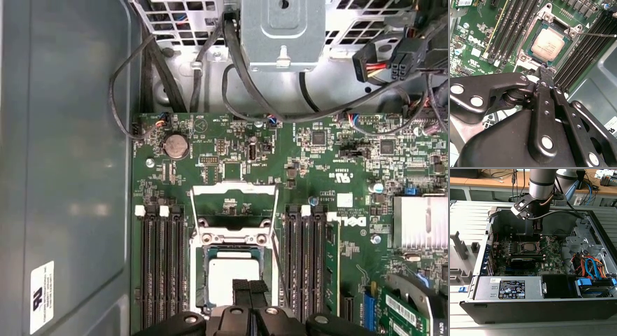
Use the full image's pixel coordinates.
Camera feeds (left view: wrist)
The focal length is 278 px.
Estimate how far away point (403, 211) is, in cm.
22.2
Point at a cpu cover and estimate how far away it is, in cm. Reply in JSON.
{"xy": [232, 189], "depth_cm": 23.5}
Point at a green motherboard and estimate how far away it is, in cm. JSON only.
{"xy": [330, 175], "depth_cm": 23.6}
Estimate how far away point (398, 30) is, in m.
0.215
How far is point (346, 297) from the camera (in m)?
0.224
